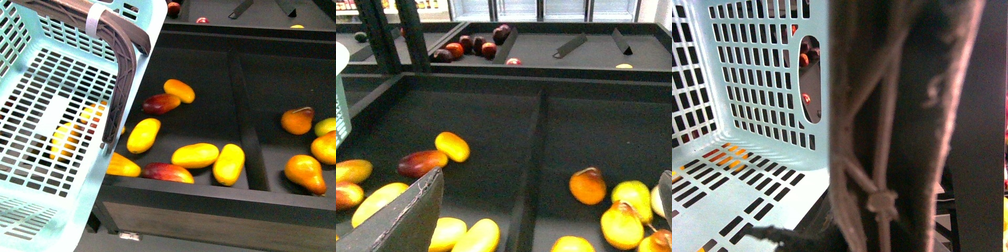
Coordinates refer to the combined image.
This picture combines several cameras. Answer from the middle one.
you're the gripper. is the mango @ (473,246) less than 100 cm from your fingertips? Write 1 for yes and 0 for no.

1

